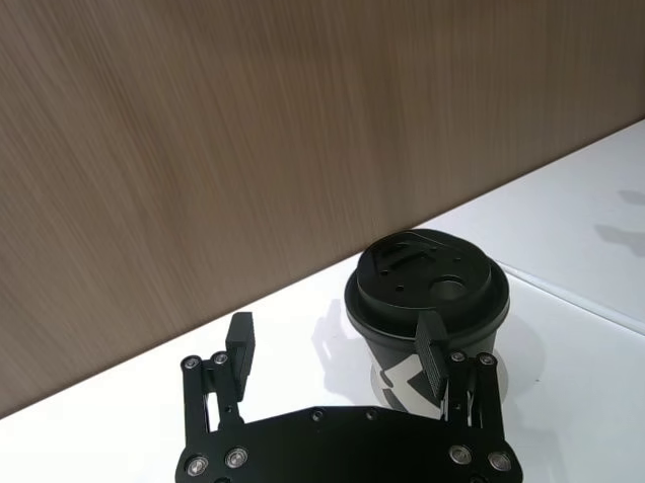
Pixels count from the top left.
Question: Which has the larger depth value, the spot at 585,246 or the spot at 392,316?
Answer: The spot at 585,246

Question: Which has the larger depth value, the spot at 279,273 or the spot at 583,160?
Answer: The spot at 583,160

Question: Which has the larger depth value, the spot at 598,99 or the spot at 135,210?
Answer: The spot at 598,99

